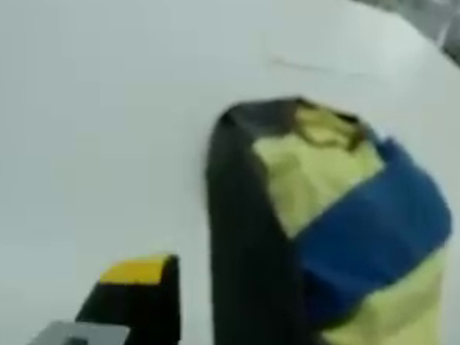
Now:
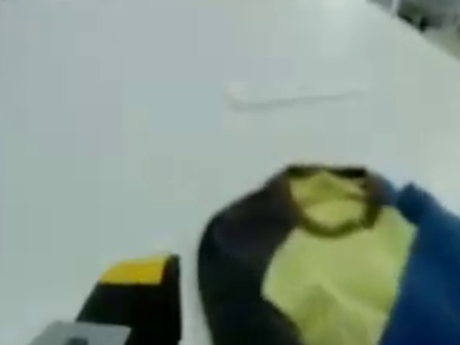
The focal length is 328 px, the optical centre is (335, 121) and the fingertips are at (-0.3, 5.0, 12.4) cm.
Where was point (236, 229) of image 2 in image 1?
[250, 115]
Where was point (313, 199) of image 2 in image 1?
[311, 122]
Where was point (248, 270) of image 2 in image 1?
[250, 137]
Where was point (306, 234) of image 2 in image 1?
[299, 139]
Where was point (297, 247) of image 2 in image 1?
[289, 142]
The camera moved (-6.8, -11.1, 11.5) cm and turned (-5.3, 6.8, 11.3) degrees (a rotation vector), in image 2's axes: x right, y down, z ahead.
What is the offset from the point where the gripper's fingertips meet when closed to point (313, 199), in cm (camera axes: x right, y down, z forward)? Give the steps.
In image 1: (311, 122)
Lens distortion: small
With the camera's turn undone = (311, 122) rotated by (5.3, -6.8, -11.3) degrees = (269, 100)
Shift in y = 100 - 199 = -99 px
Pixels from centre = 100 - 121 = -21 px
Depth = (focal length * move down - pixels from centre * move ahead) / shift = (328 * (-11.1) - (-21) * 11.5) / (-99) = (-3640.8 - (-241.5)) / (-99) = -3399.3 / (-99) = 34.3 cm
Right of the camera ~ -2.3 cm
Down from the camera ~ 8.4 cm
Offset = (right, down, depth) - fingertips = (-2.3, 8.4, 34.3) - (-0.3, 5.0, 12.4) = (-2.0, 3.4, 21.9) cm
Would the fingertips close on that exact spot? no
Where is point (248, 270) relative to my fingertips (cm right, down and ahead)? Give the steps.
In image 1: (250, 137)
Lens distortion: too large to triangulate
Estimated depth ~ 22.9 cm
Right of the camera ~ -6.7 cm
Down from the camera ~ 11.5 cm
Offset = (right, down, depth) - fingertips = (-6.7, 11.5, 22.9) - (-0.3, 5.0, 12.4) = (-6.4, 6.5, 10.5) cm
Would the fingertips close on that exact spot? no
